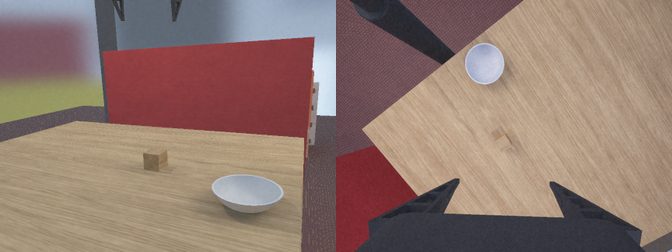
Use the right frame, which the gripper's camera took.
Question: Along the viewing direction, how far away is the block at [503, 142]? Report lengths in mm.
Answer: Approximately 372 millimeters.

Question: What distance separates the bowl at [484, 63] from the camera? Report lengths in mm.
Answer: Estimated at 373 millimeters.

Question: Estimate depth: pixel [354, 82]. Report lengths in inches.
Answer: Looks like 44 inches.

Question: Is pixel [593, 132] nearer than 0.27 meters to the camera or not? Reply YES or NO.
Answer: NO

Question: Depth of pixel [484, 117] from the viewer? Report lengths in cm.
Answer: 40 centimeters.

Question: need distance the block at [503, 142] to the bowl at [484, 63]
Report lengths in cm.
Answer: Straight line: 21 centimeters.

